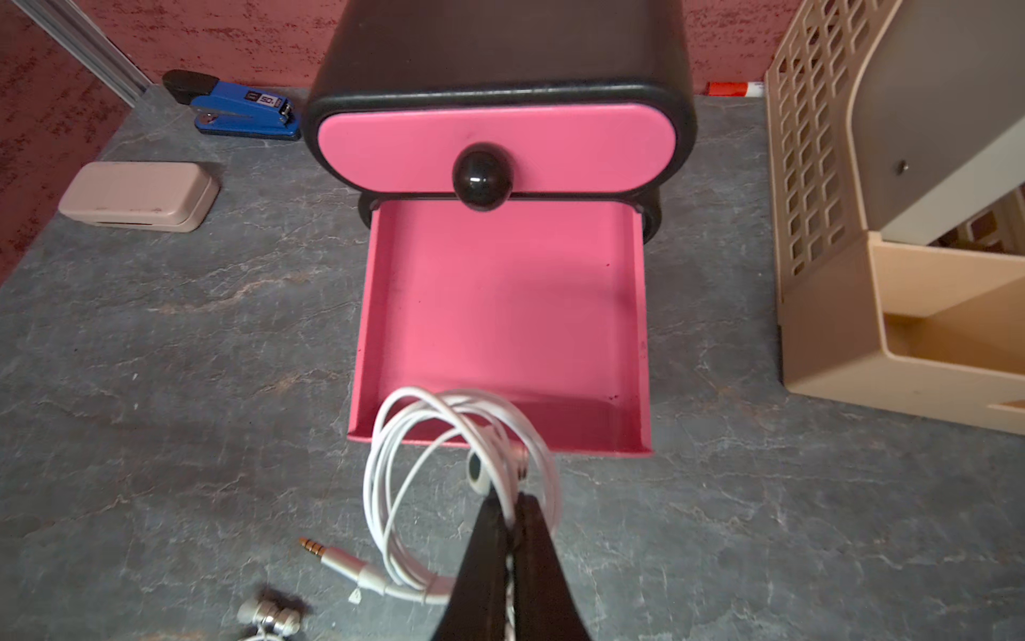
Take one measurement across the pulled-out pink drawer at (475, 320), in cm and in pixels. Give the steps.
Real size ≈ 17.5 cm
Edge pixels: (361, 314), (646, 330)
Size in the image = √((646 − 361)² + (330 − 314)²) = 285 px
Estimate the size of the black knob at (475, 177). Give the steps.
Real size ≈ 2.8 cm
Edge pixels: (452, 177), (512, 177)
Size in the image = 512 − 452 = 60 px
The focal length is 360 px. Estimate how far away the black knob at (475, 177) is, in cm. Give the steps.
Depth = focal length × real size ÷ size in the image = 360 × 2.8 ÷ 60 = 16.8 cm
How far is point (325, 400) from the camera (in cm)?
30.8
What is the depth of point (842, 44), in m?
0.257
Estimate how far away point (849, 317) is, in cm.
20.7
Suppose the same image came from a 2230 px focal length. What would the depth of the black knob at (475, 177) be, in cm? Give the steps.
Depth = focal length × real size ÷ size in the image = 2230 × 2.8 ÷ 60 = 104.1 cm
